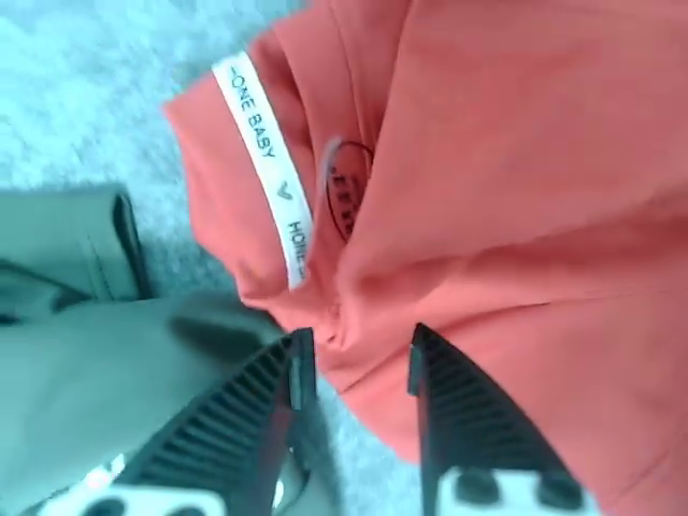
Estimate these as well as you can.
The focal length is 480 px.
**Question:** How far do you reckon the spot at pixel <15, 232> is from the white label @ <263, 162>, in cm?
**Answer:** approx 10 cm

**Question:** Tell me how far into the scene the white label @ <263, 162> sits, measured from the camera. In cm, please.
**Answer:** That's 13 cm.

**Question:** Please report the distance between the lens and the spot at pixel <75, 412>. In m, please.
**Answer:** Approximately 0.14 m.

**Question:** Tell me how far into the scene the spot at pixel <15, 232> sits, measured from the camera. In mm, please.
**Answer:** Roughly 166 mm from the viewpoint.

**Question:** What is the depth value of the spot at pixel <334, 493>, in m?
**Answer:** It's roughly 0.19 m from the lens.

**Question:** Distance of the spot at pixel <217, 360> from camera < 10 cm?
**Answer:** No.

